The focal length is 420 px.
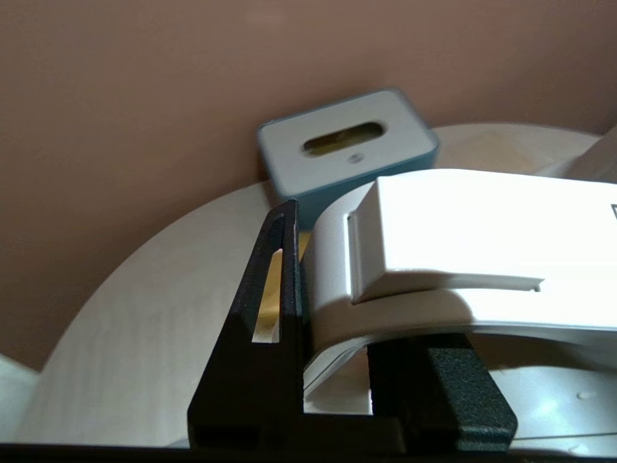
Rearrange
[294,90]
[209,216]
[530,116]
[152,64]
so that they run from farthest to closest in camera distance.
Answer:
[530,116]
[209,216]
[294,90]
[152,64]

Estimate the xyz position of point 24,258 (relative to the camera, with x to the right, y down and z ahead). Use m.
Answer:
(-0.334, 0.032, 0.476)

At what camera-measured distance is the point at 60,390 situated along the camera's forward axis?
421 millimetres

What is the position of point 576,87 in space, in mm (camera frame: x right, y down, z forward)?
(405, -219, 644)

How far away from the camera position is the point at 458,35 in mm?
480

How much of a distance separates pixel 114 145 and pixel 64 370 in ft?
0.81

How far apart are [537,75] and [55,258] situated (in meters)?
0.68

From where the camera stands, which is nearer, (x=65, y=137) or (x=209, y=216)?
(x=65, y=137)

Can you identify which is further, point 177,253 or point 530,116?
point 530,116

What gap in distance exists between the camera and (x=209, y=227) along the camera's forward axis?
0.53m

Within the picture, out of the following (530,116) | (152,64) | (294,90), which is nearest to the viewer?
(152,64)

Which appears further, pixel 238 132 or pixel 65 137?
pixel 238 132

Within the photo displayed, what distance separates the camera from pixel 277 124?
0.45m

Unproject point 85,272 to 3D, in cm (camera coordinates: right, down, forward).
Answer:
(-29.1, 5.3, 53.1)

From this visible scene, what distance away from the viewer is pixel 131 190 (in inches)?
18.17

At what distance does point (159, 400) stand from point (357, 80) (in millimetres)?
400

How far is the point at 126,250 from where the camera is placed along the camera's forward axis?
1.733 ft

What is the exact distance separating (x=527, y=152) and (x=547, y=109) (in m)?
0.21

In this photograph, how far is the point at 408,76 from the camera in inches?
19.56

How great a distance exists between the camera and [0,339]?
568 millimetres

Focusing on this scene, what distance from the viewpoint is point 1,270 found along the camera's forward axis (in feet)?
1.56

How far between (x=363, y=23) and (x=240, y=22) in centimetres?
12.7

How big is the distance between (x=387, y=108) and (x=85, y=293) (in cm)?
46.0
